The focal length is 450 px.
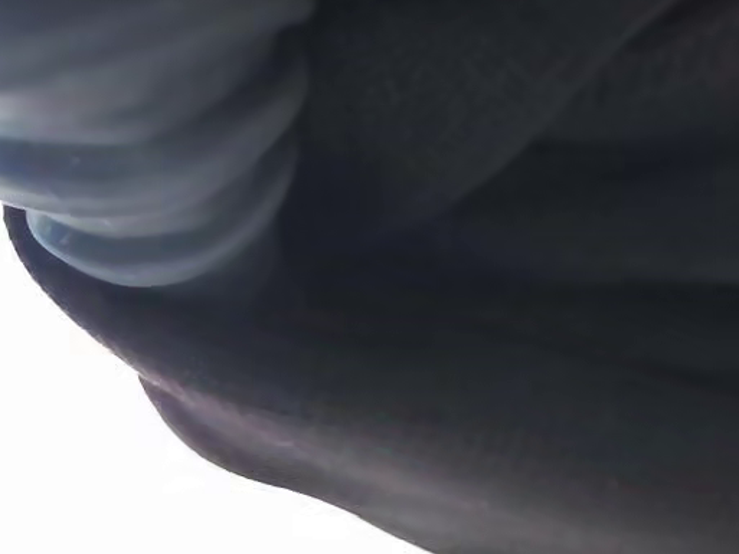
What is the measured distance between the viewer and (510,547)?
0.088 metres

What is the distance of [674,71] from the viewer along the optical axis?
0.224ft

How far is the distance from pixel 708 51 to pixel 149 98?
0.235 ft

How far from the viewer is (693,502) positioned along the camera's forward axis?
0.240 ft

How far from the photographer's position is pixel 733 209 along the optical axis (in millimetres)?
76

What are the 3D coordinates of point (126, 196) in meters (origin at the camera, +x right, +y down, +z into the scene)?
(-0.031, -0.010, 0.057)

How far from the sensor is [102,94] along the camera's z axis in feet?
0.158

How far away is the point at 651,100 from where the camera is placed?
71 millimetres

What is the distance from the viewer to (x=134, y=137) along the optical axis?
53 millimetres

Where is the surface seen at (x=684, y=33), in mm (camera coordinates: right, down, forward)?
(41, -32, 66)

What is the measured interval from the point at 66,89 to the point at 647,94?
0.075 metres

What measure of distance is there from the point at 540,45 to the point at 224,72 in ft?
0.139

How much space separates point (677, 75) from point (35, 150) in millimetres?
85

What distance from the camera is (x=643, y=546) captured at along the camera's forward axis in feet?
0.252

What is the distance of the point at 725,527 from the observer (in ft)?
0.240

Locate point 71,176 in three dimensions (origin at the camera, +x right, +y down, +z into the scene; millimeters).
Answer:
(-37, -13, 55)

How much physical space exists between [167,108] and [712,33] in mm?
70

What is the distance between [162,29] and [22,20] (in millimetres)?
13
